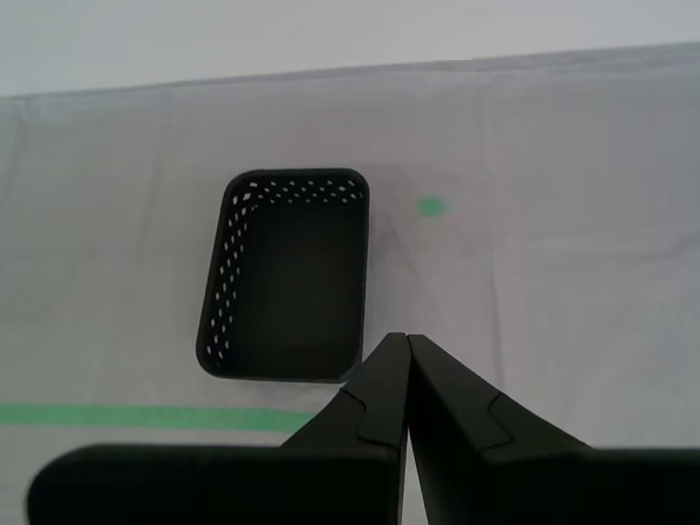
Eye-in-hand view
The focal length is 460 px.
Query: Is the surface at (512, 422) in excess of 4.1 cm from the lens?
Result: Yes.
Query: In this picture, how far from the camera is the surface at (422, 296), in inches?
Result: 16.8 in.
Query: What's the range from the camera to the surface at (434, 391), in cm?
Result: 7.5 cm.
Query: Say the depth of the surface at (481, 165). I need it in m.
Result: 0.470 m.
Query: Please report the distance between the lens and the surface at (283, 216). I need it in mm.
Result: 480 mm.
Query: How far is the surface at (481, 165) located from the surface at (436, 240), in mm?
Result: 97 mm.
